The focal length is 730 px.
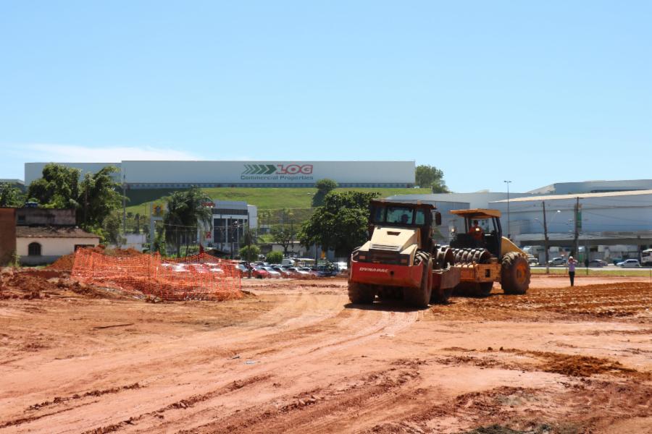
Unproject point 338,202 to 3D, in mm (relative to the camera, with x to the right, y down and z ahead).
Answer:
(1374, -1531, 79438)

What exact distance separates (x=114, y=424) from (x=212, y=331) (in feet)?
29.6

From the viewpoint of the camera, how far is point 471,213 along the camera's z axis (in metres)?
29.8

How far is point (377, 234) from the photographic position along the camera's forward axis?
23391 mm

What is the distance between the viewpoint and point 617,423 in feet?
29.4

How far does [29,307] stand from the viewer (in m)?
21.1

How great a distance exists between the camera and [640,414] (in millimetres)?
9352

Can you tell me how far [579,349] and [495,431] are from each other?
24.0 ft

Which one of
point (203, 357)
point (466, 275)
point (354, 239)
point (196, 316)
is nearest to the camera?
point (203, 357)

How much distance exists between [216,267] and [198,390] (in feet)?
118

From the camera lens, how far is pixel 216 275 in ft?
120

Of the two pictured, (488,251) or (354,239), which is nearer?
(488,251)

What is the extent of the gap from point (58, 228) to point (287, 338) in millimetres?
53800

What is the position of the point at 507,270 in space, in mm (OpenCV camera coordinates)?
(7334, 2181, 29625)

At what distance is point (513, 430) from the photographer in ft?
27.9

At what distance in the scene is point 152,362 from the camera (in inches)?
498

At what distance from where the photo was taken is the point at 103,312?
811 inches

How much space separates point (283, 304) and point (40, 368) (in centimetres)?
1419

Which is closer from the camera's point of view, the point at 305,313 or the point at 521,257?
the point at 305,313

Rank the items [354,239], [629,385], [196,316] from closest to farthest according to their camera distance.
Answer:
[629,385] → [196,316] → [354,239]

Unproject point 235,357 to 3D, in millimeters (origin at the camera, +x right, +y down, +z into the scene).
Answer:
(-1625, 2539, 13211)

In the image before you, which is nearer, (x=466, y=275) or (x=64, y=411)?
(x=64, y=411)

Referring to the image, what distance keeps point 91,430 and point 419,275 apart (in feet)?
50.5
